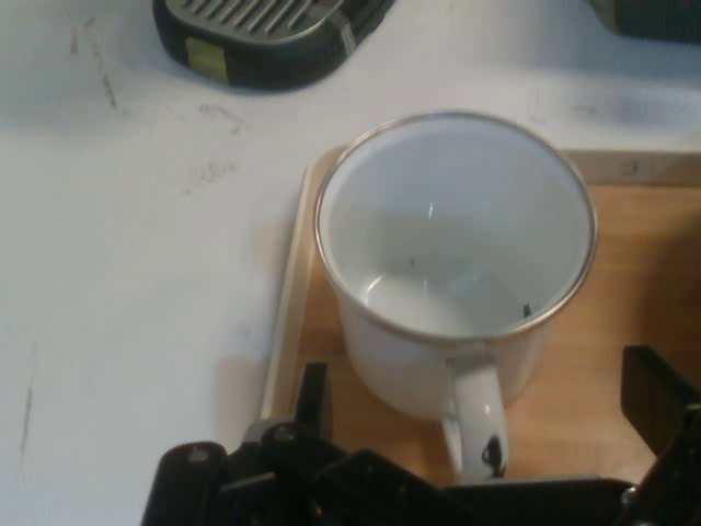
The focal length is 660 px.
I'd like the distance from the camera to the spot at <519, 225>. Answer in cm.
23.3
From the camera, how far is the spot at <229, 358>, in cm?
26.5
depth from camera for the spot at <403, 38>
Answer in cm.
37.4
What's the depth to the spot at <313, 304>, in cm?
27.8
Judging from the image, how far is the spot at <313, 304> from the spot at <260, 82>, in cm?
13.5
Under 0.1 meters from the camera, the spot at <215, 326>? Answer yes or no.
No.
